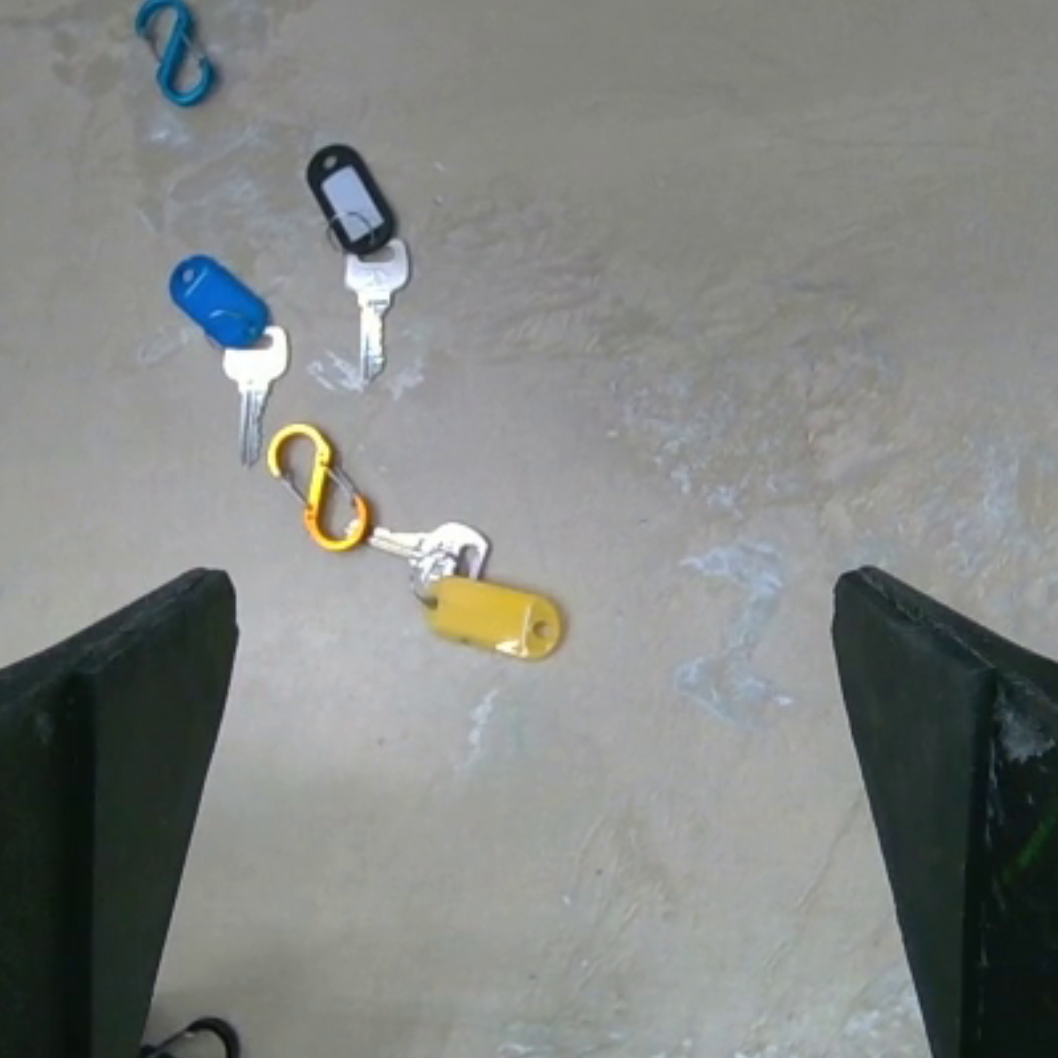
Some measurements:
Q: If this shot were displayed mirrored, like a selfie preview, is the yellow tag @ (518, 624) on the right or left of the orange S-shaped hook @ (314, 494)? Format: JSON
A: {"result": "left"}
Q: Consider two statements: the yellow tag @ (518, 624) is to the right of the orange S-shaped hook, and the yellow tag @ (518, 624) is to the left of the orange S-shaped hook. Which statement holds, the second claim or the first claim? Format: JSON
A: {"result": "the first claim"}
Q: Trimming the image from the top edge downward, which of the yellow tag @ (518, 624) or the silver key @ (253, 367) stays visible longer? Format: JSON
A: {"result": "the yellow tag"}
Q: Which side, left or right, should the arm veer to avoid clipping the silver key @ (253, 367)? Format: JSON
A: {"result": "right"}
